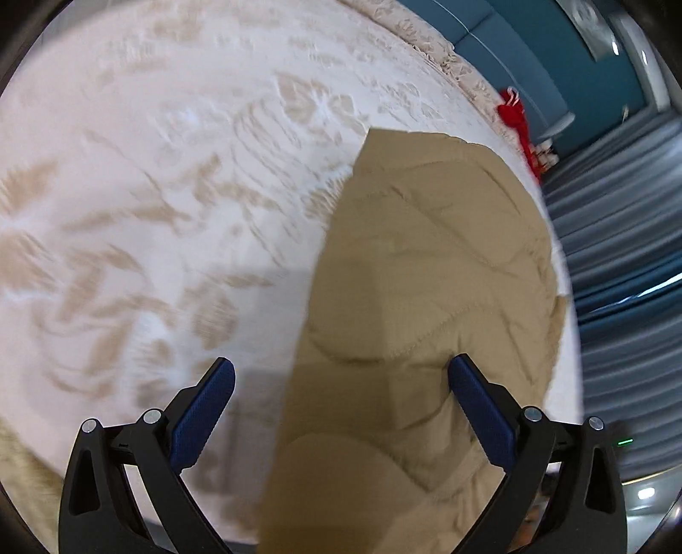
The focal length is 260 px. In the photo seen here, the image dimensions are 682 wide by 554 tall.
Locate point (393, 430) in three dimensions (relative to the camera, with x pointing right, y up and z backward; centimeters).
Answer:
(2.0, -5.5, -9.0)

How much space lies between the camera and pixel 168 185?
0.455ft

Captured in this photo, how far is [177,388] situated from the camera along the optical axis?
0.11 metres

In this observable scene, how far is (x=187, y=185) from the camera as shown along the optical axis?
5.78 inches

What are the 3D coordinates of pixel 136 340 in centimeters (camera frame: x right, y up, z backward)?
(-10.7, -2.8, -10.5)

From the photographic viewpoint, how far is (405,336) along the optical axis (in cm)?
10.5

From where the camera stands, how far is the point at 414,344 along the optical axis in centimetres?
10.5

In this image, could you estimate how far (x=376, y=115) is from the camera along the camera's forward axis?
322 millimetres

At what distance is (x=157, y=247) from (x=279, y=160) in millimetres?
123

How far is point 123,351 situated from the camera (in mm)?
99

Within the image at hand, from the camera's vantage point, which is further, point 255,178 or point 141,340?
point 255,178

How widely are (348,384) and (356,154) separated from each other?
239 mm

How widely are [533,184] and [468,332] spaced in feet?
5.27

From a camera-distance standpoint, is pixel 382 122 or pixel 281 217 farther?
pixel 382 122

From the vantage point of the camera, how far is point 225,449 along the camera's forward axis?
0.11 metres

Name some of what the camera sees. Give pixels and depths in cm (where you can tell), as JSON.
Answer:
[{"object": "blue headboard", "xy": [511, 55]}, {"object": "floral bedspread", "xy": [149, 191], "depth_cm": 12.9}, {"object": "tan quilted jacket", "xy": [430, 298], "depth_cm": 11.4}]

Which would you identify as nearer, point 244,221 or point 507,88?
point 244,221

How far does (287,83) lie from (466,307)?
30.6 cm
